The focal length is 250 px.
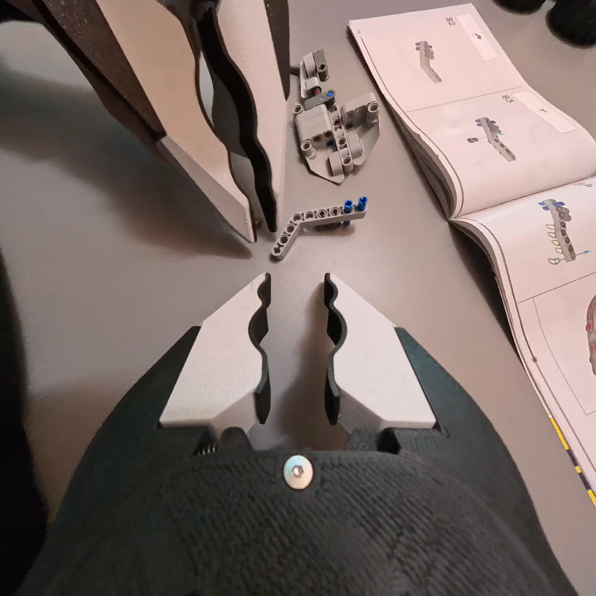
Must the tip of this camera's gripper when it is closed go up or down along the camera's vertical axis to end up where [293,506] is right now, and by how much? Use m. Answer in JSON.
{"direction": "down", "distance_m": 0.052}

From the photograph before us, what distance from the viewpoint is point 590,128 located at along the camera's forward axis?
0.680 ft

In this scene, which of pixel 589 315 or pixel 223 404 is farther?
pixel 589 315

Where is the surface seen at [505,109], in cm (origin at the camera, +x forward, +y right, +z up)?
(19.6, 16.3, 14.8)

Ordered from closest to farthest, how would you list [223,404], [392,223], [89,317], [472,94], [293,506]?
[293,506] → [223,404] → [89,317] → [392,223] → [472,94]

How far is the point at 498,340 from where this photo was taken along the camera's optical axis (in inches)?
6.28

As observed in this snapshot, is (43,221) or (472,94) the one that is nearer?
(43,221)

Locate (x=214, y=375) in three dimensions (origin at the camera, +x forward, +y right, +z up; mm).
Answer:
(74, -25, -23)

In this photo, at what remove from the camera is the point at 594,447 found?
14.7 centimetres

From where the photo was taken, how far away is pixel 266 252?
0.163m

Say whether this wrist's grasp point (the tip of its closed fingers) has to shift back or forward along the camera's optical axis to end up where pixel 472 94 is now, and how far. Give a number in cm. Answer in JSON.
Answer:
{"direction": "forward", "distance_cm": 5.0}

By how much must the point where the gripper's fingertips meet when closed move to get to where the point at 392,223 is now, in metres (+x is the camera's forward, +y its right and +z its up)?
(0.022, 0.066, 0.037)

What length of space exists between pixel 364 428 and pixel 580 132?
276 mm

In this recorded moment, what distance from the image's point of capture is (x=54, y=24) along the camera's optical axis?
76 mm

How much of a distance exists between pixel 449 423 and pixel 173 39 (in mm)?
153

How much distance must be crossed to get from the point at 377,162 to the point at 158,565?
22.0cm

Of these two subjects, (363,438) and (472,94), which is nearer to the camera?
(363,438)

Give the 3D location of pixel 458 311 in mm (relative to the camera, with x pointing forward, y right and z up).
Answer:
(162, 104, -9)

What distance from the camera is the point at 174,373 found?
0.074 meters

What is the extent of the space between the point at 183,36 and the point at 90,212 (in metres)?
0.121

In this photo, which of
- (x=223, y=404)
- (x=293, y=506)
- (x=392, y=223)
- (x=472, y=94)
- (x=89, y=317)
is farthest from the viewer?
(x=472, y=94)

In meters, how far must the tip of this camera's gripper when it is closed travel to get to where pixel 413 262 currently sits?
0.080

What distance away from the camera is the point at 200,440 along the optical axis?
0.195ft

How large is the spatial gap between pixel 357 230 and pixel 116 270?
155 millimetres

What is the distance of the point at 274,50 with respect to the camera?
11.3cm

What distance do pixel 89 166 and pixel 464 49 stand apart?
12.38 inches

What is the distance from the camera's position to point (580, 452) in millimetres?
146
